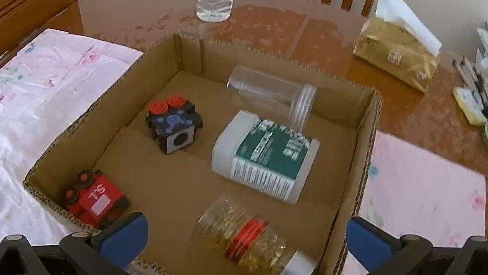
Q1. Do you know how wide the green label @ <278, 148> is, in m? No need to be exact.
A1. Around 0.05m, I'd say.

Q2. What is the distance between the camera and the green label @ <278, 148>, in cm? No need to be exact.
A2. I'd say 26cm.

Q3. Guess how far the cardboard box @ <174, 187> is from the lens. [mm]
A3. Roughly 280mm.

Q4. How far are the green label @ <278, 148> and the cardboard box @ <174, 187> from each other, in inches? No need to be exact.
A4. About 4in, straight-line.

